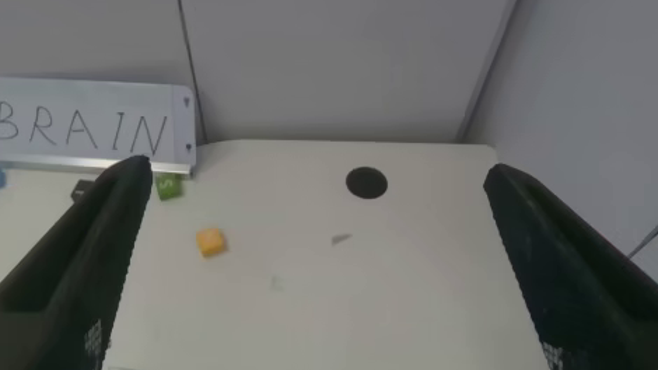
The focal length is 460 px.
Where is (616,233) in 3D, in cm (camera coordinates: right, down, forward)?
(27.9, 4.7, 47.0)

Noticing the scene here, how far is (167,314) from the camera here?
20.00 inches

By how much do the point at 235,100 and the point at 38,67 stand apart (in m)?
0.271

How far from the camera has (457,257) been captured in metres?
0.590

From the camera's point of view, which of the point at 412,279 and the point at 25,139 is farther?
the point at 25,139

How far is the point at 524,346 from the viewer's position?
52.2 centimetres

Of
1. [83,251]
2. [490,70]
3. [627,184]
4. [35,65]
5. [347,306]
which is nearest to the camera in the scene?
[83,251]

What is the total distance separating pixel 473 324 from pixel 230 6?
1.545 ft

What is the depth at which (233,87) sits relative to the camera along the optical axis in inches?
25.00

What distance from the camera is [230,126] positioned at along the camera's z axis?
0.689 meters

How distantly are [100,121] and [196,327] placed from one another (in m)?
0.321

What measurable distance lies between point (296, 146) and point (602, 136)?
38.4 centimetres

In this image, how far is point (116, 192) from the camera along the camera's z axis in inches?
3.91

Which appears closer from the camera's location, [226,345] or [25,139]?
[226,345]

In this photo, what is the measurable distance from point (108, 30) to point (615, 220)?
0.609m

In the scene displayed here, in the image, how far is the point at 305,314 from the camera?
0.524 meters

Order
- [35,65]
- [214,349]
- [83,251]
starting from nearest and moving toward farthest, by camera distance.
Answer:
[83,251]
[214,349]
[35,65]

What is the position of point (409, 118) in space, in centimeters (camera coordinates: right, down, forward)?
(11.9, -10.0, 70.6)

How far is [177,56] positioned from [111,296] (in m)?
0.555

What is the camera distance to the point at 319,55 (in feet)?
1.996

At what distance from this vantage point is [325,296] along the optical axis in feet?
1.772

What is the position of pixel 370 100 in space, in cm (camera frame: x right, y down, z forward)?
(5.8, -12.3, 67.3)
